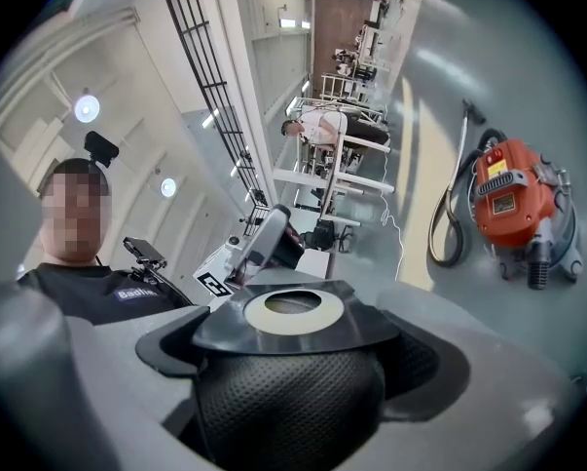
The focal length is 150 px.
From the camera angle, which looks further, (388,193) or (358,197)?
(358,197)

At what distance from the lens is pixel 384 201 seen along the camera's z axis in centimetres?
172.5

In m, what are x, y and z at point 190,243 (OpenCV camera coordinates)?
(-4.633, 0.345, 5.816)

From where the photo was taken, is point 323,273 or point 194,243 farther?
point 194,243

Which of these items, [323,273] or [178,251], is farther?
[178,251]

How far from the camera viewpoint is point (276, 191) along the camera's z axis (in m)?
5.234

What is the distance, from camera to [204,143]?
437.0 centimetres

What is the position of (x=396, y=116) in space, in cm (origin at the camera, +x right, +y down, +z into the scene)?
(147.5, -169.5, 151.3)

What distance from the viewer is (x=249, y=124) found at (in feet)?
8.875

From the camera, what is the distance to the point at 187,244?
5.653m

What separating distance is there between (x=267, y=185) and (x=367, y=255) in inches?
155.68

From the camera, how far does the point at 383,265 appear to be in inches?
56.29

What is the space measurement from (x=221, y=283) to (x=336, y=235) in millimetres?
3221

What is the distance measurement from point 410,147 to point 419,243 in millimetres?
1045

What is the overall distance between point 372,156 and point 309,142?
1383 mm

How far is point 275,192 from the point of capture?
5.087m

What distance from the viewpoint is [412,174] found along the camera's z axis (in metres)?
1.138

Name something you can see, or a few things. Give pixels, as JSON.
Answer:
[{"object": "flat dark collar", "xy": [291, 344]}]
